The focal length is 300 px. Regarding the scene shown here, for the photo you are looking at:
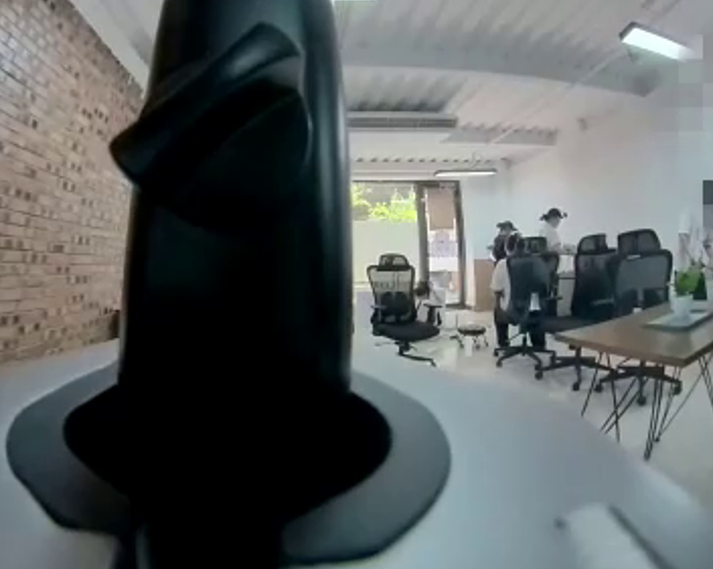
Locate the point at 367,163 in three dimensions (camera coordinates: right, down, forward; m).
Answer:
(0.203, -1.520, 3.831)

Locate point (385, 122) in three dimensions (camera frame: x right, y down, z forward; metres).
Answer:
(0.394, -1.644, 3.016)

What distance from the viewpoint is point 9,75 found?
433mm

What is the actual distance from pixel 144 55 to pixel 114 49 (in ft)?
2.248

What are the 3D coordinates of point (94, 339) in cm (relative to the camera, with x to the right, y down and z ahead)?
(-134.7, 40.5, 130.6)

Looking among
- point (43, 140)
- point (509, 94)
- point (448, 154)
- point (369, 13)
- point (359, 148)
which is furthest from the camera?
point (448, 154)

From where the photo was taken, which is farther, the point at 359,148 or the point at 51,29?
the point at 359,148

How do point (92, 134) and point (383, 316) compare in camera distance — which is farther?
point (383, 316)

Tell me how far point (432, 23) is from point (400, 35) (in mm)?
260

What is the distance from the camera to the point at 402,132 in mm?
3123

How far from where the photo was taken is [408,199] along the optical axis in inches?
159.40

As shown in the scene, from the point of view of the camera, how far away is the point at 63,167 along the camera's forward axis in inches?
34.61

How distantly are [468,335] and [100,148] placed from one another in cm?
359.5

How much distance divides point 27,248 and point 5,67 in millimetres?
742

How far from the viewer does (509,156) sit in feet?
14.351

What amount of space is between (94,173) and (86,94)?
436mm

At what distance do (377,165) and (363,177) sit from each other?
24.4 cm

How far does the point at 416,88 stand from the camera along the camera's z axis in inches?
106.01

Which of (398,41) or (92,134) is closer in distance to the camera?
(92,134)

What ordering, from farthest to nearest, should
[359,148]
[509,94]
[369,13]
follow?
[359,148], [509,94], [369,13]

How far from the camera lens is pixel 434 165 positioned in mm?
4041

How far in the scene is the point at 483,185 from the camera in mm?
4341

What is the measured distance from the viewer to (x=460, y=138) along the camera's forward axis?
3819 mm
